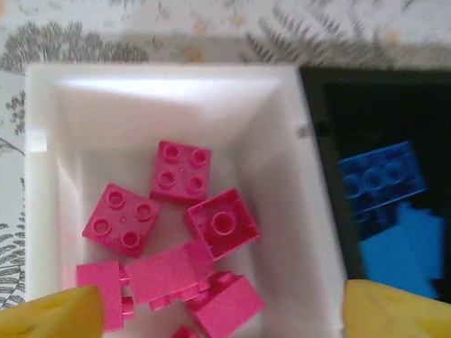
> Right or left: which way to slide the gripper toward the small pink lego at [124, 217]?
left
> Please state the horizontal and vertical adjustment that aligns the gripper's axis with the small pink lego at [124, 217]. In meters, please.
left: 0.050 m, down: 0.030 m
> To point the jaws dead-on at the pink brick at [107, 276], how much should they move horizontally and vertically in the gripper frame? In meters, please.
left: 0.053 m, down: 0.044 m
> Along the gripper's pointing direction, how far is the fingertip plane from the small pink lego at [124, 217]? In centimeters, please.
about 8.6 cm
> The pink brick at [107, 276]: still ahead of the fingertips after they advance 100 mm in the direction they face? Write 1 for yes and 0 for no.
0
